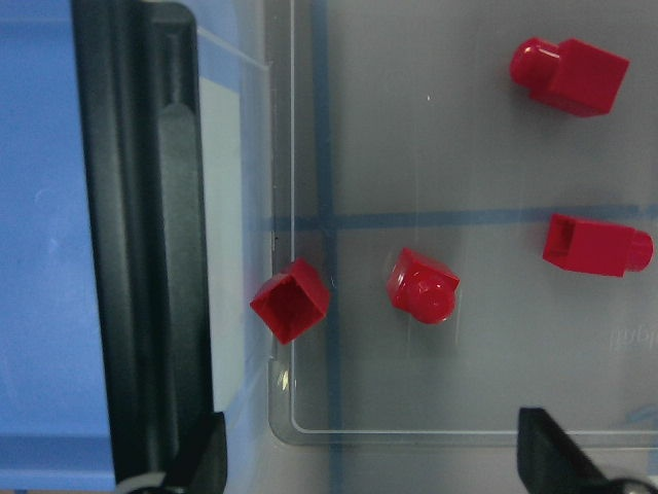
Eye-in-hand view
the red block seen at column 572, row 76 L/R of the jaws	right
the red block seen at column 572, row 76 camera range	10.4 inches
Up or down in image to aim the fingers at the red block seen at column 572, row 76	up
